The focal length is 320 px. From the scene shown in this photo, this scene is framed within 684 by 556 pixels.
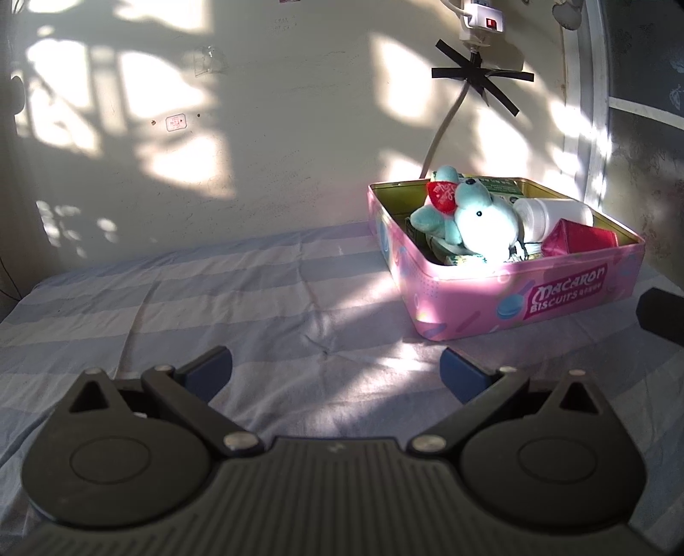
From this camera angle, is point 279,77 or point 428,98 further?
point 428,98

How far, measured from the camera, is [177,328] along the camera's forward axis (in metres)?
0.319

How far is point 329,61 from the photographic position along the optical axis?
41.7cm

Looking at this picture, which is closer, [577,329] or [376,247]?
[577,329]

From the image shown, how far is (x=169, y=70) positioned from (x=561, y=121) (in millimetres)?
769

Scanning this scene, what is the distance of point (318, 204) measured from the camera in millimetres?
535

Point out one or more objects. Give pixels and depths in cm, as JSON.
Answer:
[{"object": "red carton", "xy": [582, 242], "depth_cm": 27.2}, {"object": "teal plush toy", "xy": [479, 218], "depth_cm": 28.6}, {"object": "pink biscuit tin", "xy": [556, 300], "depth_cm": 25.6}, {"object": "striped bedsheet", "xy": [193, 300], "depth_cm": 36.8}, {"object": "white bottle", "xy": [552, 214], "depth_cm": 29.5}]

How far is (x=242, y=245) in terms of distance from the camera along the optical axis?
50.8cm

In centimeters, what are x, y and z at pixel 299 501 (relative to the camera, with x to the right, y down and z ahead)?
(-0.6, 3.8, 4.4)

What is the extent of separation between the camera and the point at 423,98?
18.32 inches

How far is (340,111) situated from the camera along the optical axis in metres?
0.462

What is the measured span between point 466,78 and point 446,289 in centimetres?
43.5

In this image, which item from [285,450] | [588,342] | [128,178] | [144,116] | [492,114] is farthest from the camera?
[492,114]

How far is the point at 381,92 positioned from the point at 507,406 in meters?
0.505

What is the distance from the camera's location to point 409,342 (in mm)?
272

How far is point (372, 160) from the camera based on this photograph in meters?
0.510

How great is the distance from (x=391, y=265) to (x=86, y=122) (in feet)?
1.821

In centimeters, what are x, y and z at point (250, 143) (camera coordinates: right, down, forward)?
(-13.3, -20.8, 46.6)
